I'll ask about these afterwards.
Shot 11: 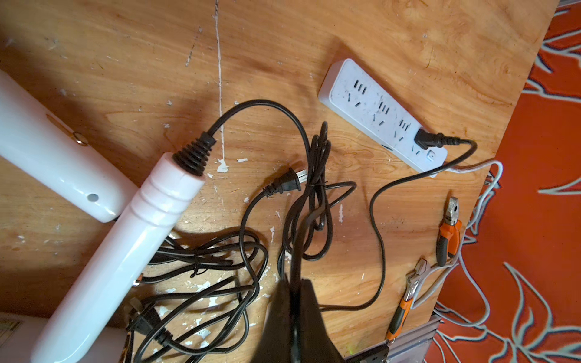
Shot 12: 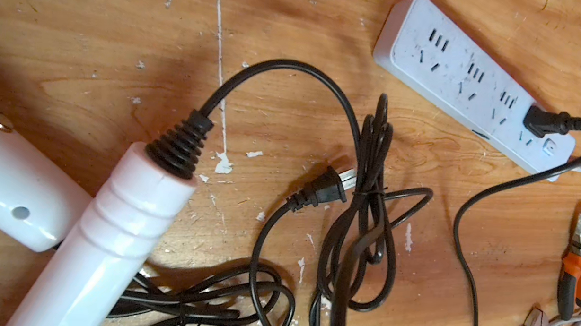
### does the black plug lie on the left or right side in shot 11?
right

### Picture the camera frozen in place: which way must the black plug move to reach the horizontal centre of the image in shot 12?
left

